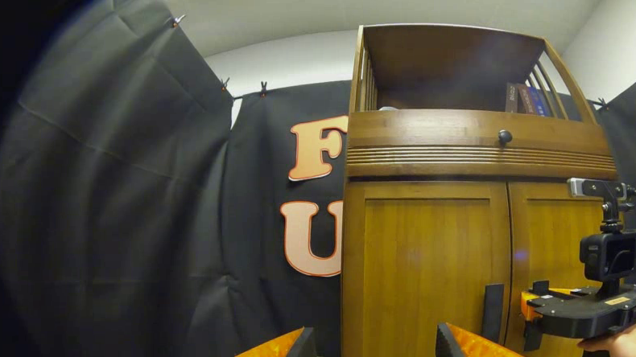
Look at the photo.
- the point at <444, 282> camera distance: 334 mm
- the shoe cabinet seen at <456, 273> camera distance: 333 mm
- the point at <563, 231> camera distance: 271 mm
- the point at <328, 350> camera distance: 786 mm
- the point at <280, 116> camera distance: 1204 mm
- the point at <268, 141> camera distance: 1169 mm
